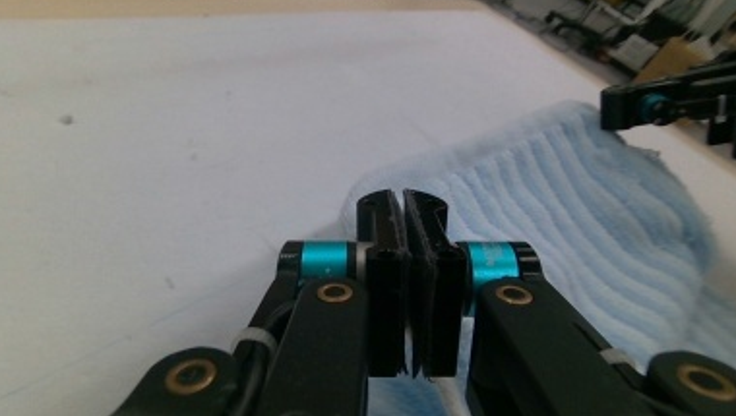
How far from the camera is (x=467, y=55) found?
0.422 meters

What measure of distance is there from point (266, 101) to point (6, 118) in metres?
0.124

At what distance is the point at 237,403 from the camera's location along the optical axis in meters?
0.053

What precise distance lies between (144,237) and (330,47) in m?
0.226

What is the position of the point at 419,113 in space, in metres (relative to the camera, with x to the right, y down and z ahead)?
(0.037, -0.069, 0.305)

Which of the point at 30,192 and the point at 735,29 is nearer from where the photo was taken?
the point at 30,192

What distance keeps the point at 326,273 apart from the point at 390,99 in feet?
0.788

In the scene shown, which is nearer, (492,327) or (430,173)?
(492,327)

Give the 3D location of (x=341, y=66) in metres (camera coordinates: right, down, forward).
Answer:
(-0.020, -0.106, 0.315)

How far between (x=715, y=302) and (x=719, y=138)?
0.102 m

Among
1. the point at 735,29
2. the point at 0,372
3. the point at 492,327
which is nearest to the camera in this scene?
the point at 492,327

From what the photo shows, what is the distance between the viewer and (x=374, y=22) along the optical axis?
399mm

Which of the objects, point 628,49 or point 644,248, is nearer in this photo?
point 644,248

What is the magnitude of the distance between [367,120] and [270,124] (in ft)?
0.220

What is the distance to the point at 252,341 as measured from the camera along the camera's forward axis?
0.065m

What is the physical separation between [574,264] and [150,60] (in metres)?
0.266

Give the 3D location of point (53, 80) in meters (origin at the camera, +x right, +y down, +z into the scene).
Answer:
(-0.158, -0.064, 0.204)

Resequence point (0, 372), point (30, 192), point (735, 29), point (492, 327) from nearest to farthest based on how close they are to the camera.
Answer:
point (492, 327)
point (0, 372)
point (30, 192)
point (735, 29)

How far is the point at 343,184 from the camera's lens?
0.224 meters

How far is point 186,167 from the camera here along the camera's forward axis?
0.195m

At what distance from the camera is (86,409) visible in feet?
0.388

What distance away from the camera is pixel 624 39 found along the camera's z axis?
9.839 ft

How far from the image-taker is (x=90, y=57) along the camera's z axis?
0.226 metres
